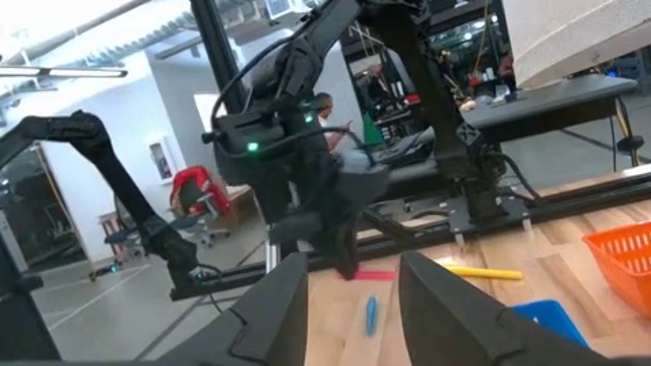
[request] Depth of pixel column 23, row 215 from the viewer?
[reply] Seen from the camera, pixel column 23, row 215 lies at a depth of 478.4 cm.
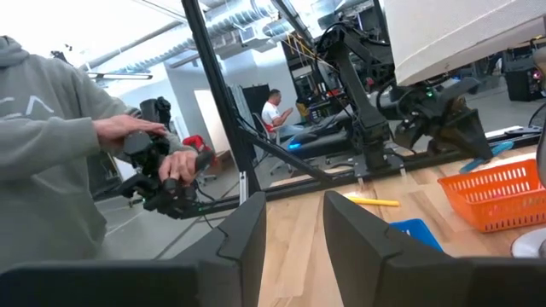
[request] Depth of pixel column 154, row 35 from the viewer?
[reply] Seen from the camera, pixel column 154, row 35 lies at a depth of 439.3 cm.
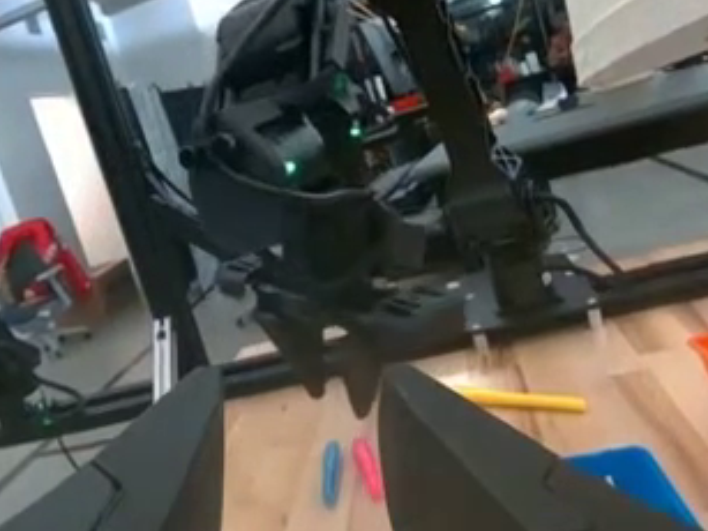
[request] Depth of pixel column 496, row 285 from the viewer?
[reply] Seen from the camera, pixel column 496, row 285 lies at a depth of 77.6 cm.
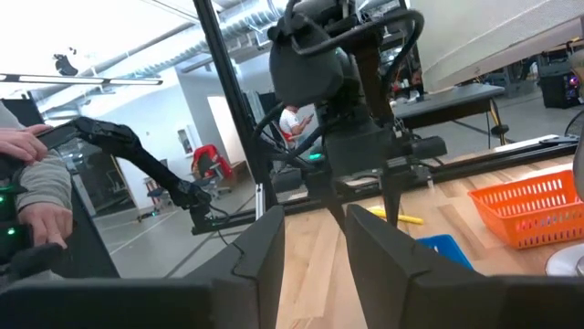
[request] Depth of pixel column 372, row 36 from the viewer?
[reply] Seen from the camera, pixel column 372, row 36 lies at a depth of 25.8 cm.
